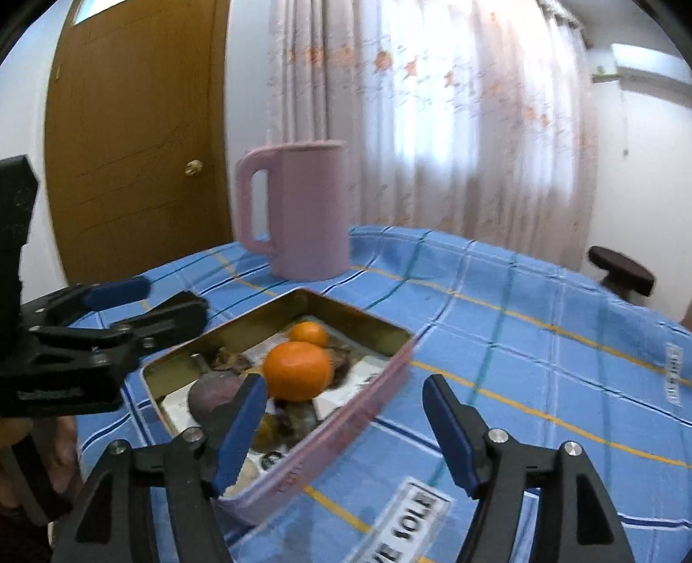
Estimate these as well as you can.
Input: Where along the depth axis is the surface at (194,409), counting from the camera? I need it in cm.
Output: ~16.4 centimeters
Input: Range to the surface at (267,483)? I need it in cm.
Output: ~11.6 centimeters
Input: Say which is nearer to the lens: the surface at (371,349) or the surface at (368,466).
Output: the surface at (368,466)
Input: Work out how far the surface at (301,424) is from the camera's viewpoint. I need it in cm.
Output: ~16.8 centimeters
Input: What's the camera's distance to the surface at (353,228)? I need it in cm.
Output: ~56.0 centimeters
